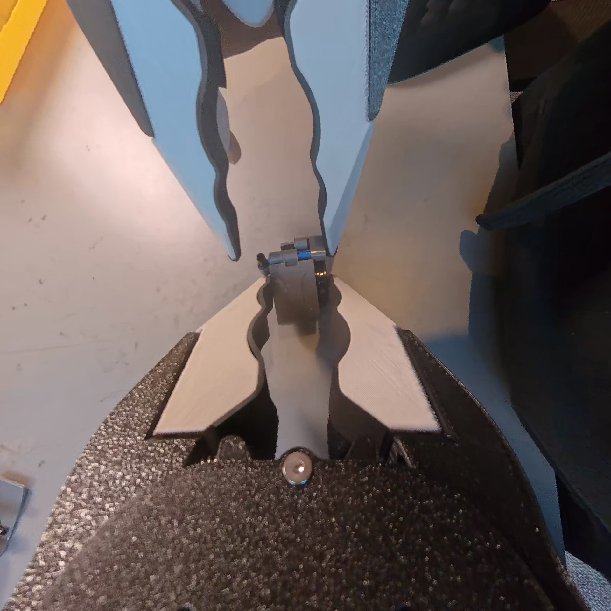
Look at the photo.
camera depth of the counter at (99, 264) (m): 0.20
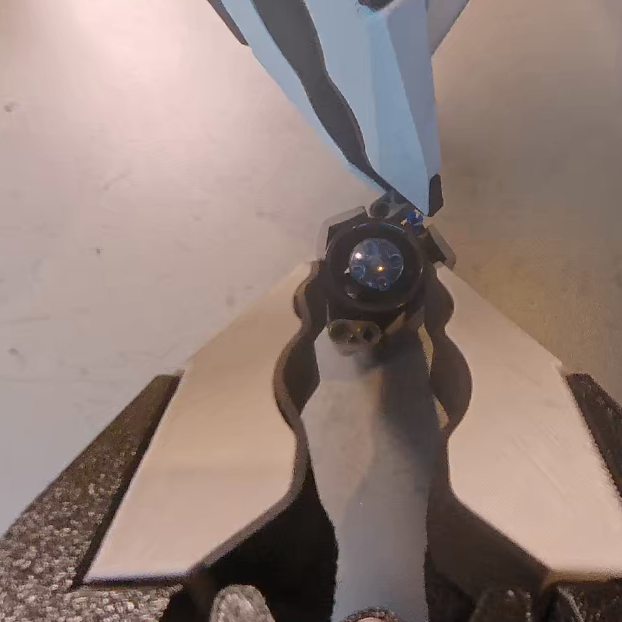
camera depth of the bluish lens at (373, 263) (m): 0.15
